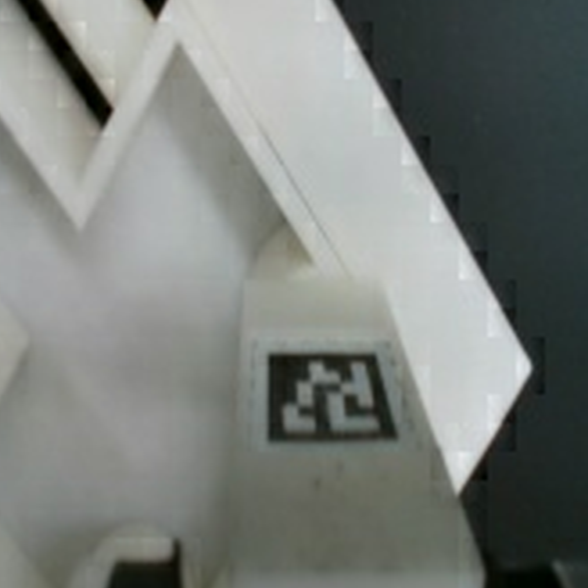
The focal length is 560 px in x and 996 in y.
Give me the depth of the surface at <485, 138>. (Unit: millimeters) 154 millimeters.
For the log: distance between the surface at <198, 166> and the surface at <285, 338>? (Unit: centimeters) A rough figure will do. 5 centimeters.
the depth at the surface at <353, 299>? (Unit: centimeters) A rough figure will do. 12 centimeters.
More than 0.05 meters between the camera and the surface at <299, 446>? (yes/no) Yes.
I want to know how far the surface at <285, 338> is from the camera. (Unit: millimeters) 106 millimeters.
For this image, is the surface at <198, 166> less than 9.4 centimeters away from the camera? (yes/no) No.
